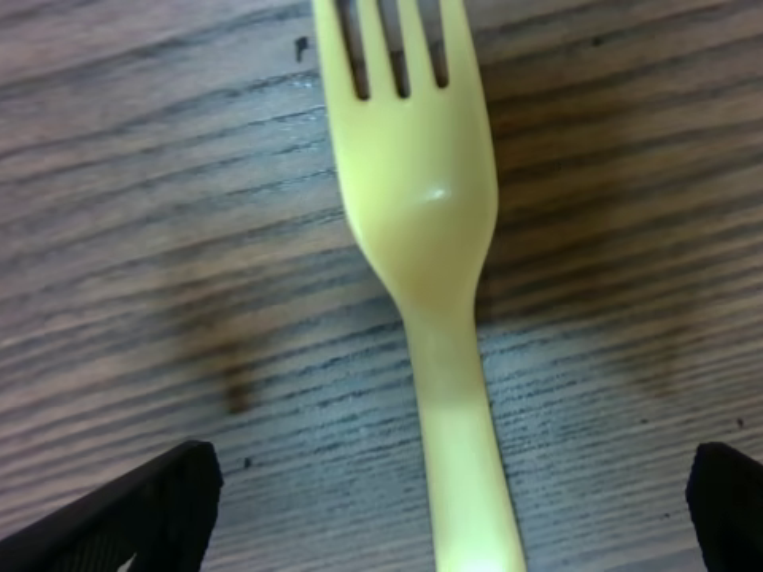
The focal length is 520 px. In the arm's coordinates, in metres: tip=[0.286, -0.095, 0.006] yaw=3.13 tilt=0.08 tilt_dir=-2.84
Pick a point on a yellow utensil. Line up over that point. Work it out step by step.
Yellow utensil: at (410, 142)
Spot straight below the gripper: (443, 445)
Offset right in the picture ≈ -0.005 m
Offset up in the picture ≈ 0.058 m
Picture right, in the arm's axes = (cos(yaw), sin(yaw)) = (cos(3.13), sin(3.13)) = (-1.000, 0.012)
Picture up, in the arm's axes = (-sin(yaw), cos(yaw)) = (-0.012, -1.000)
Move = offset right × picture right + offset up × picture up = -0.005 × (-1.000, 0.012) + 0.058 × (-0.012, -1.000) = (0.004, -0.058) m
Target = tip + move = (0.286, -0.095) + (0.004, -0.058) = (0.290, -0.153) m
Length of the move = √(0.004² + (-0.058)²) = 0.058 m
Lined up to begin with (within 0.02 m)? 0.058 ≥ 0.02, so no
